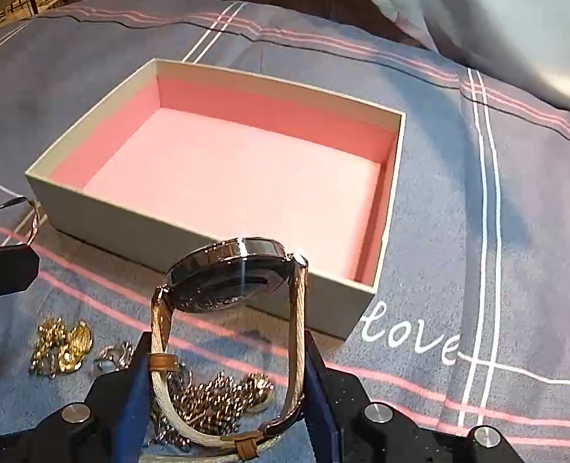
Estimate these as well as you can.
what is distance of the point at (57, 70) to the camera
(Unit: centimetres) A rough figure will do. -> 34 cm
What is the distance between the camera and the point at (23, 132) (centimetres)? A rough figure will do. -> 27 cm
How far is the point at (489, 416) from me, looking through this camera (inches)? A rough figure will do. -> 7 in
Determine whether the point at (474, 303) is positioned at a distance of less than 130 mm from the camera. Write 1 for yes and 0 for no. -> 0
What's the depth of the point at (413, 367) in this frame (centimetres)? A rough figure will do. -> 19 cm
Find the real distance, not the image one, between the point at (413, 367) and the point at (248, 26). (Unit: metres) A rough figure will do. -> 0.40 m
